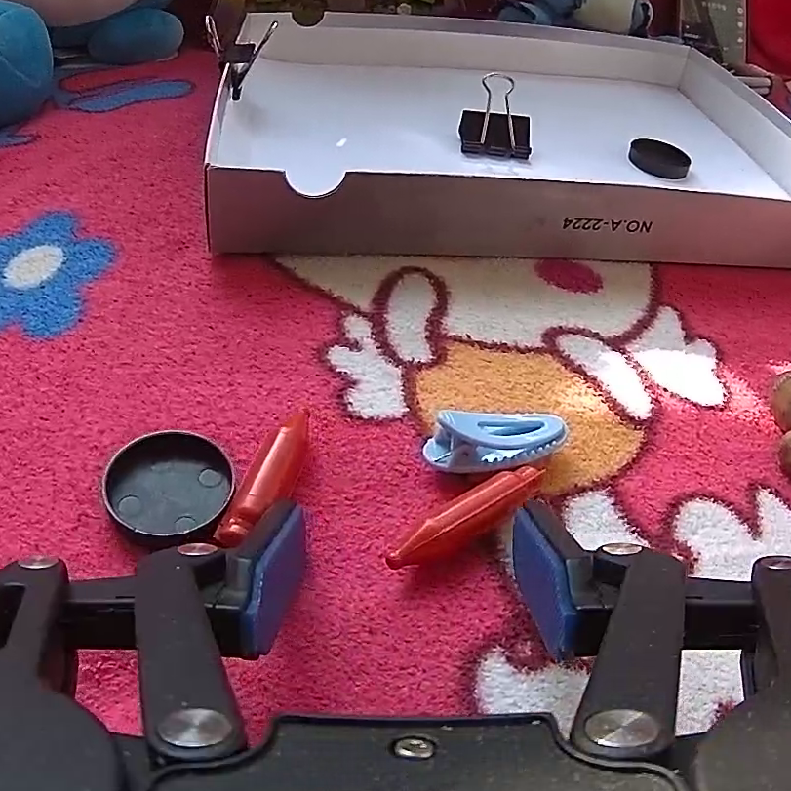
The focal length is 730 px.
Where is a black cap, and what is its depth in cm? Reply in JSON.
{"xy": [659, 158], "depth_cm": 35.3}
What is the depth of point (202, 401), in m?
0.20
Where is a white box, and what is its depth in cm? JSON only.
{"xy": [545, 234], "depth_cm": 26.5}
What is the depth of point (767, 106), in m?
0.37
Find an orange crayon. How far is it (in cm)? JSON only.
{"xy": [467, 517], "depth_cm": 16.4}
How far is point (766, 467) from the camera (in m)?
0.20
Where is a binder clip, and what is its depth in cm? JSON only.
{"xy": [494, 122], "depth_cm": 33.7}
